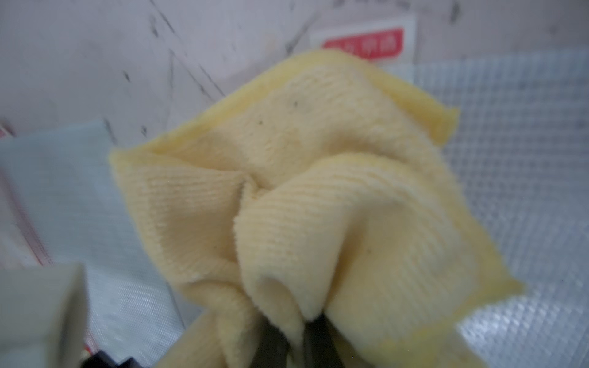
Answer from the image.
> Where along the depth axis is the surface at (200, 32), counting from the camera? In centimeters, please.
It's 8.5 cm away.
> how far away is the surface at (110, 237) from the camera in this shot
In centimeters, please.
I'd say 15.7 cm.
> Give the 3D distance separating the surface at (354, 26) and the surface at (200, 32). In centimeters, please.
About 6.2 cm apart.
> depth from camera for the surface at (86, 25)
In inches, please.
Maybe 4.1 in.
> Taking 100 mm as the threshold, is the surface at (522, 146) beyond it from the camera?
No.
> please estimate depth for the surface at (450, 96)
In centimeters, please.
It's roughly 6.4 cm from the lens.
